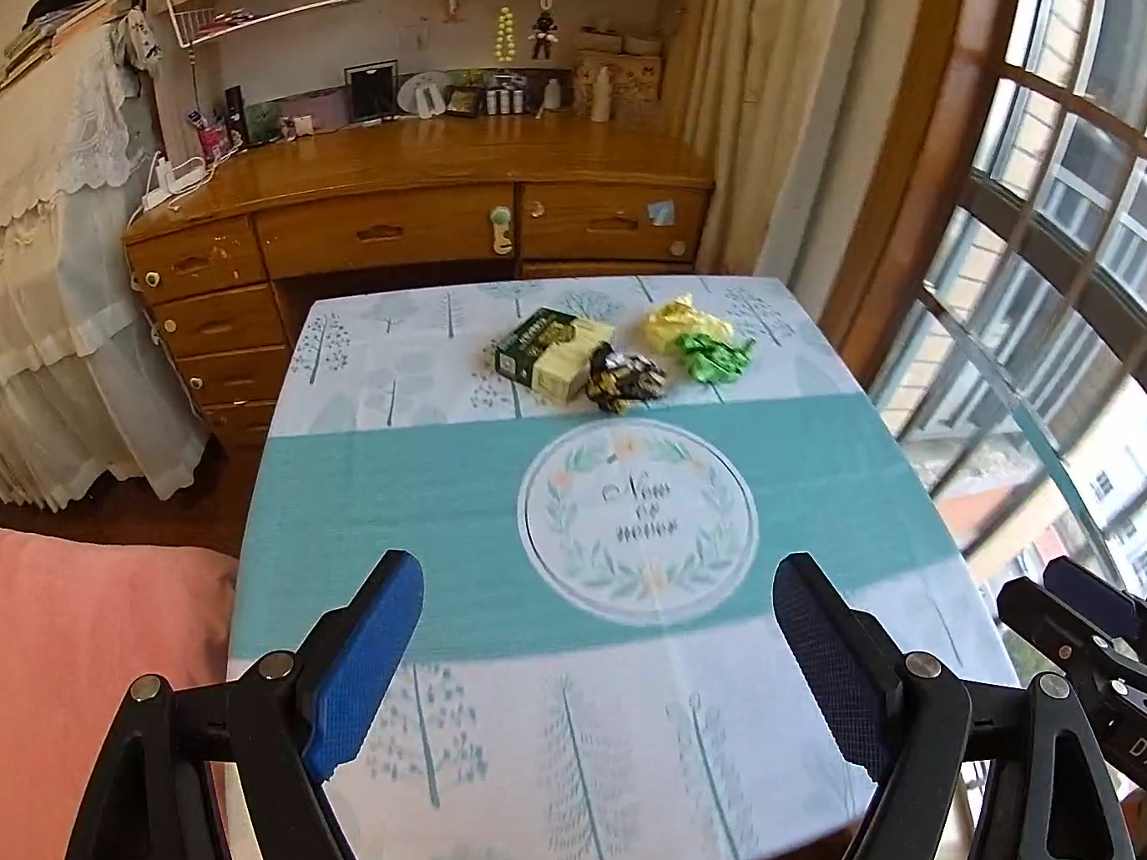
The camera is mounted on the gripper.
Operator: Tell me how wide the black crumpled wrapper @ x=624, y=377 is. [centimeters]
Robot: ~7.3 cm.
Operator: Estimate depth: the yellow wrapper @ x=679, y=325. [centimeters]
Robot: ~54.9 cm.
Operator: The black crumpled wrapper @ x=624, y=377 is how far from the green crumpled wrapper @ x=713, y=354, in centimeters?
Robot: ~11.4 cm.
